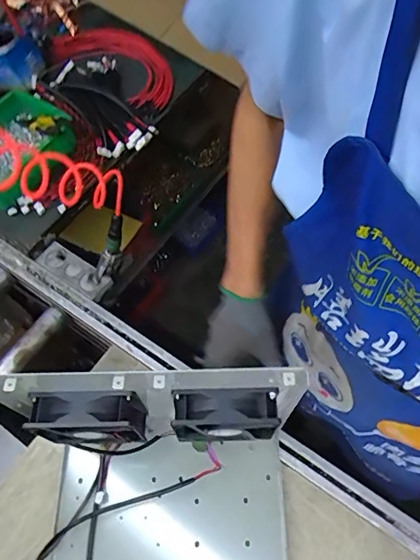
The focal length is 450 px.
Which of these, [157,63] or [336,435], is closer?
[336,435]

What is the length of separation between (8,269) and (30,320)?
330 mm

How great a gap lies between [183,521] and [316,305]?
15.64 inches

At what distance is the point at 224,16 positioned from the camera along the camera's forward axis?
1.334ft

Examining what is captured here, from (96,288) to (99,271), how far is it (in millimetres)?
31

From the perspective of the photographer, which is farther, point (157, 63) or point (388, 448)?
point (157, 63)

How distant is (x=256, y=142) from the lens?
52.4 centimetres

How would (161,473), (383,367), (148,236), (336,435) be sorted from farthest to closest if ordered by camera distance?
(148,236), (336,435), (161,473), (383,367)

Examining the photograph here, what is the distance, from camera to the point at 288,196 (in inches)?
18.64

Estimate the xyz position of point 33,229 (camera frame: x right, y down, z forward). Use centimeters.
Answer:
(-34.2, -9.8, 86.7)

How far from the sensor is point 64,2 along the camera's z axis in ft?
3.816

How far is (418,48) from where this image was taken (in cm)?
22.3

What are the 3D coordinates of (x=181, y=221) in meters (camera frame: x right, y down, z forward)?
(-0.090, -0.181, 1.390)

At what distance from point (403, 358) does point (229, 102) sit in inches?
46.04

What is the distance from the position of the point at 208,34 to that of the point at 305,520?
0.641 m

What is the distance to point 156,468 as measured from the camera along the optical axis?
0.670m

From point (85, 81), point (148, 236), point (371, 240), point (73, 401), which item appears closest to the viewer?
point (371, 240)

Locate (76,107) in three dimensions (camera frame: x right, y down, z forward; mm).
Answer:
(-300, -389, 1008)

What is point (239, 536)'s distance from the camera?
63.1 centimetres

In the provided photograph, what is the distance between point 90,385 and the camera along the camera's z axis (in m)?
0.506

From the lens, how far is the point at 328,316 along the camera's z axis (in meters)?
0.445

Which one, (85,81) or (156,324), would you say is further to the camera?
(156,324)

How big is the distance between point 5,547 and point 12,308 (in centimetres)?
60.5
